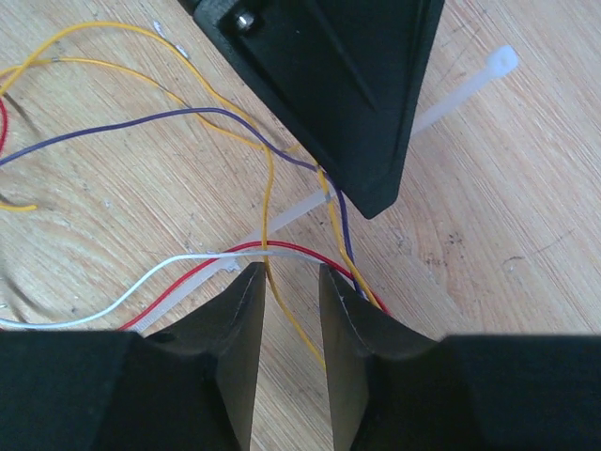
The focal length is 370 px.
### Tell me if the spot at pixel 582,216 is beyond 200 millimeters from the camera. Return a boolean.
True

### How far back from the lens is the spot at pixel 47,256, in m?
0.159 meters

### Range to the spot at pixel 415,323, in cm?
20.1 centimeters

